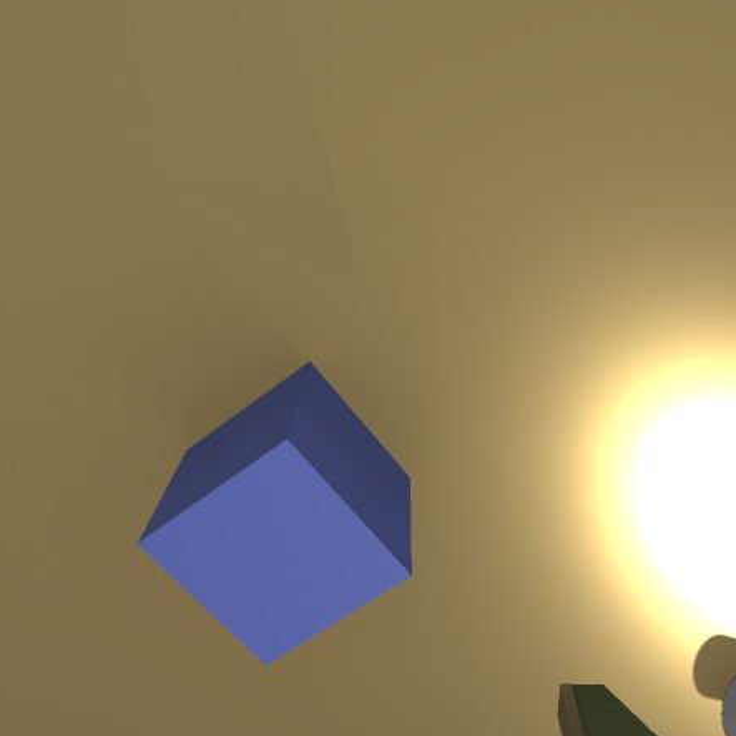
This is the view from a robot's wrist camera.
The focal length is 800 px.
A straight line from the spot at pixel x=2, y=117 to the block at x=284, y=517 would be 7.1 centimeters long.
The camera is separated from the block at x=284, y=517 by 11.1 centimeters.
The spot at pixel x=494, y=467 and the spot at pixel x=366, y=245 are 4.5 centimeters apart.
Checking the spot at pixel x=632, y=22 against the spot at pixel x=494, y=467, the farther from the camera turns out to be the spot at pixel x=494, y=467.
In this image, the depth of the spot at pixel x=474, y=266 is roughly 12.5 centimeters.
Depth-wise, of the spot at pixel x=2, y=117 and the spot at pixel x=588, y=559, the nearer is the spot at pixel x=2, y=117.
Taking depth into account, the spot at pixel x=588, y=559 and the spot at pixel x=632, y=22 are 9.1 centimeters apart.
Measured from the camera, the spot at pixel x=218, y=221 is 12.4 centimeters away.
